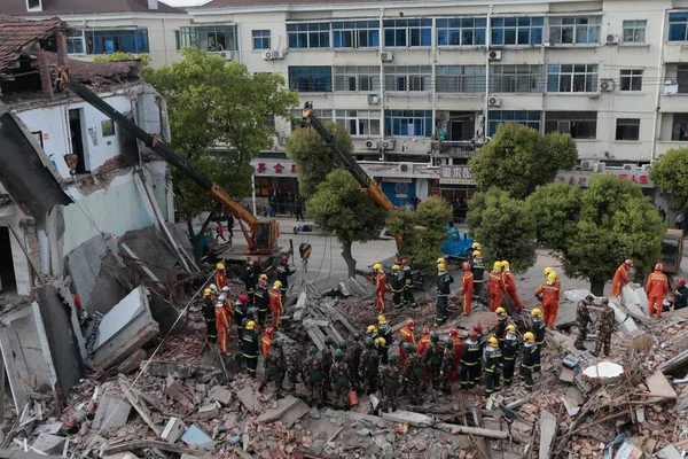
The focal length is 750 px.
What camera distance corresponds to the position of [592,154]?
36031 millimetres

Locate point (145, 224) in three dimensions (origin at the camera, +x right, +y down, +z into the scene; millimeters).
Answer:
(-6646, -172, 24906)

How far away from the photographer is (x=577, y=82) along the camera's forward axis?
1396 inches

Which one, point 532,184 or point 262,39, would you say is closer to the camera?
point 532,184

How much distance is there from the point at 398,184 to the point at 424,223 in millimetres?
14113

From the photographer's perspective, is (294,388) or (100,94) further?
(100,94)

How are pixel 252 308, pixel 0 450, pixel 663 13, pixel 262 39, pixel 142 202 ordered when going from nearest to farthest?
pixel 0 450
pixel 252 308
pixel 142 202
pixel 663 13
pixel 262 39

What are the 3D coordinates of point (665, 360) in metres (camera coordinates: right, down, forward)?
(7.02, 2.86, 16.27)

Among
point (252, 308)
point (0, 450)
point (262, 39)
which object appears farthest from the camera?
point (262, 39)

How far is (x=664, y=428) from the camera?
1409cm

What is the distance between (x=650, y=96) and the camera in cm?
3438

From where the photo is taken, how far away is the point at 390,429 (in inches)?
628

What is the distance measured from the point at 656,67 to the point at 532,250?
1629 centimetres

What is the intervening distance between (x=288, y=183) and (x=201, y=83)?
12.6 m

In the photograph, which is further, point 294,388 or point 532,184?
point 532,184

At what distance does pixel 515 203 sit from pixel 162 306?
10.9 metres

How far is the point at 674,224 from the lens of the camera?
108 feet

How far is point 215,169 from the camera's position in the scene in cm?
2838

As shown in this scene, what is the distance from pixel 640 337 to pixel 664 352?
646mm

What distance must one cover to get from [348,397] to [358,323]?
15.7ft

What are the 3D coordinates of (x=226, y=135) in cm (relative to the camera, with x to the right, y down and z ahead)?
(-457, -364, 2902)

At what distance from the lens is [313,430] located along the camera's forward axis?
1634cm

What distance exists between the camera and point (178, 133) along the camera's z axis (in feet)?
91.8
